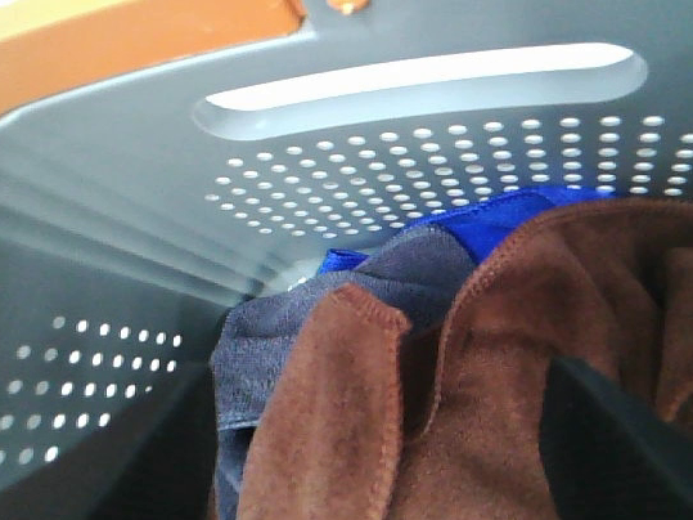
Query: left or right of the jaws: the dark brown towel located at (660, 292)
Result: It's right for the dark brown towel located at (660, 292).
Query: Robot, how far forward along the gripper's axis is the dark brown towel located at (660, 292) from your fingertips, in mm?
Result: Roughly 77mm.
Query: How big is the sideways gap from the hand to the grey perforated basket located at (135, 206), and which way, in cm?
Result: About 8.1cm left.
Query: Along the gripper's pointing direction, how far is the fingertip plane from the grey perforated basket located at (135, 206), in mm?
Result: About 108mm, forward only.
